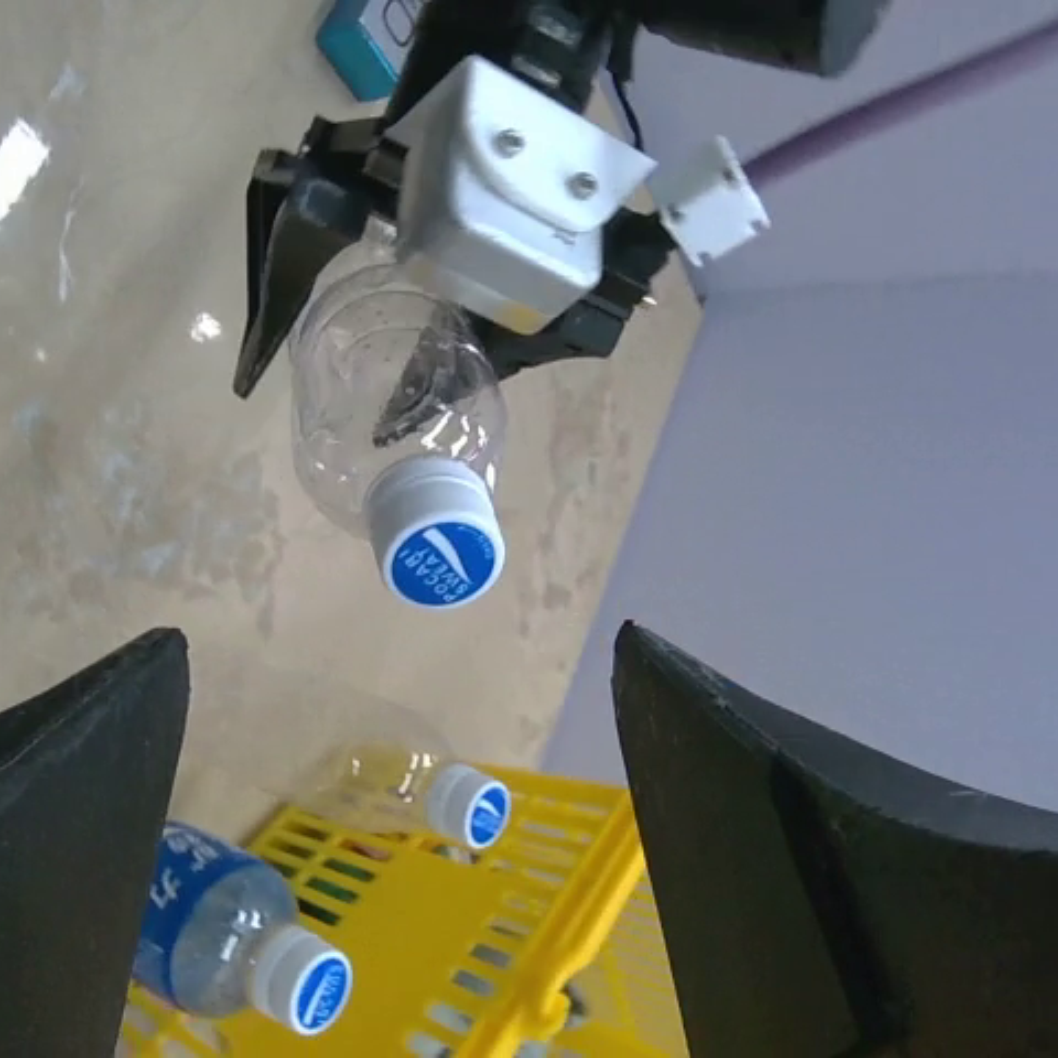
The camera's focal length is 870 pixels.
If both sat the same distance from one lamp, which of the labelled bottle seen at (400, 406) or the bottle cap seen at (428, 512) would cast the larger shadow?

The labelled bottle.

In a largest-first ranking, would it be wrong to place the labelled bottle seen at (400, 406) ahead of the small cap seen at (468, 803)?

No.

